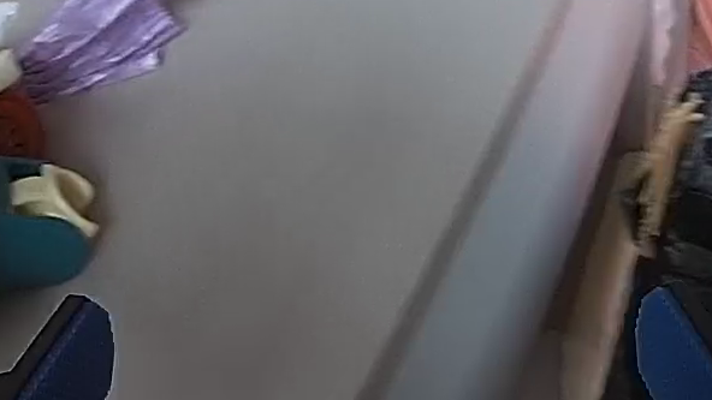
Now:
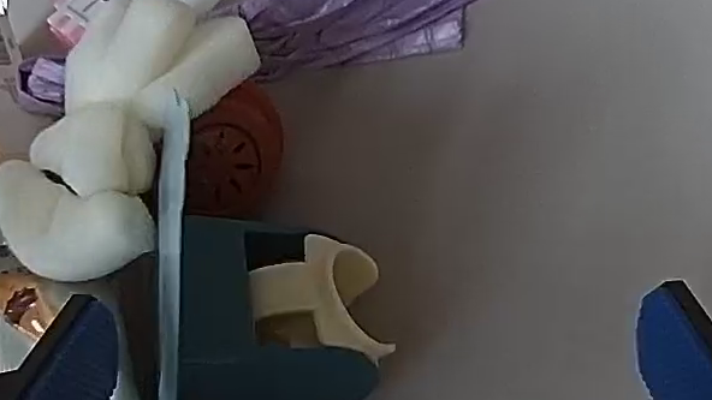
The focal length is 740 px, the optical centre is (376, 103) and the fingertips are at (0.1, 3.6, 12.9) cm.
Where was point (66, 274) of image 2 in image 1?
out of view
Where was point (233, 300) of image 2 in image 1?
out of view
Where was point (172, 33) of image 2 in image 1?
out of view
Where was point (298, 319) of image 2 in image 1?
[36, 203]
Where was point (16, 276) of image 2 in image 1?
out of view
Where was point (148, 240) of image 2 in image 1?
out of view
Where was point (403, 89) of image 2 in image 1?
[122, 95]
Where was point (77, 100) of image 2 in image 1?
out of view
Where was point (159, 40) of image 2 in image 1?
out of view
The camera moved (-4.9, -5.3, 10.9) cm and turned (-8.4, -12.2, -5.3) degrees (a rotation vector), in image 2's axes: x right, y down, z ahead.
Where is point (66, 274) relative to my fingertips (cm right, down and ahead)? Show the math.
In image 1: out of view, so can't triangulate
Estimated depth ≈ 14.2 cm
Right of the camera ≈ -6.5 cm
Down from the camera ≈ 3.6 cm
Offset = (right, down, depth) - fingertips = (-6.5, 3.6, 14.2) - (0.1, 3.6, 12.9) = (-6.6, 0.0, 1.3) cm
Between the fingers? no
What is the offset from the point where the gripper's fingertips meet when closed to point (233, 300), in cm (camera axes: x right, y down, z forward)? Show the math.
In image 1: out of view, so can't triangulate
Estimated depth ≈ 14.0 cm
Right of the camera ≈ -2.8 cm
Down from the camera ≈ 3.9 cm
Offset = (right, down, depth) - fingertips = (-2.8, 3.9, 14.0) - (0.1, 3.6, 12.9) = (-2.9, 0.3, 1.1) cm
Between the fingers? maybe
